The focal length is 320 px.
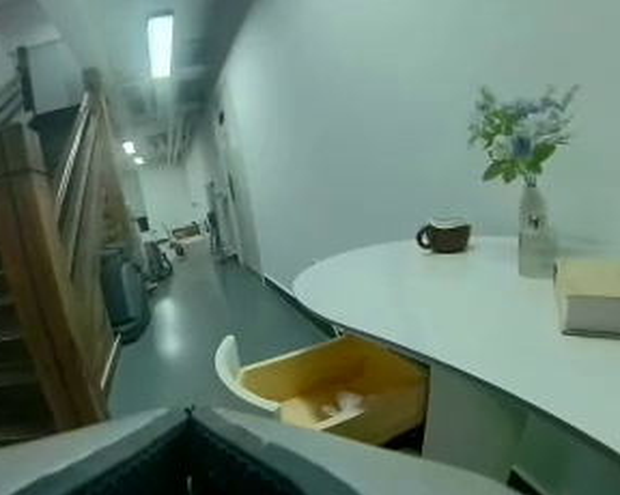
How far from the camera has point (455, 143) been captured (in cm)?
92.6

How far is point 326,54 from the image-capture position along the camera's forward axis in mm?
1364

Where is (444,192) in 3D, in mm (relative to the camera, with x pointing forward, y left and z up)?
(1006, -404, 160)

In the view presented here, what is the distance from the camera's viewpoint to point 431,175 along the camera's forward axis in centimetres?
103.9

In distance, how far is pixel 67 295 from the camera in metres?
0.811

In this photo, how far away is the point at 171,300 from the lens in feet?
9.637

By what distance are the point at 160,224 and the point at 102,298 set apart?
9.770ft

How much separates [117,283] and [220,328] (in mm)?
818

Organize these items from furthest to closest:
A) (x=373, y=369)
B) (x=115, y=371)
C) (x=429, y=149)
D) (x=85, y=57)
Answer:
(x=85, y=57)
(x=115, y=371)
(x=429, y=149)
(x=373, y=369)

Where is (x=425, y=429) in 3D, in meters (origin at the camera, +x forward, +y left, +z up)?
(0.521, -0.206, -0.292)

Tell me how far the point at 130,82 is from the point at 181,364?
10.696 feet

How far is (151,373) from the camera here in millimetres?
1654

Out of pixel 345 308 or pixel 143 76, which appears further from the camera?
pixel 143 76

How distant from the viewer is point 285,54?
1.702m

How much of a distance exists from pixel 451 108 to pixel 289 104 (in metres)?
1.140

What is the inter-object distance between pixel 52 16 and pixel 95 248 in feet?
5.354

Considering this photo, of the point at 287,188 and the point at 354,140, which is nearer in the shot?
the point at 354,140

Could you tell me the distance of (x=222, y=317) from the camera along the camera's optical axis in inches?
96.15

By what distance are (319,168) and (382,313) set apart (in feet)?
4.251

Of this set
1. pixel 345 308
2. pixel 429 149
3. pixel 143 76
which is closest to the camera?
pixel 345 308

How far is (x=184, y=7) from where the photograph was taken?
7.373 ft

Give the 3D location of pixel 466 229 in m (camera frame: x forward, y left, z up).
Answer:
(0.733, -0.341, 0.039)
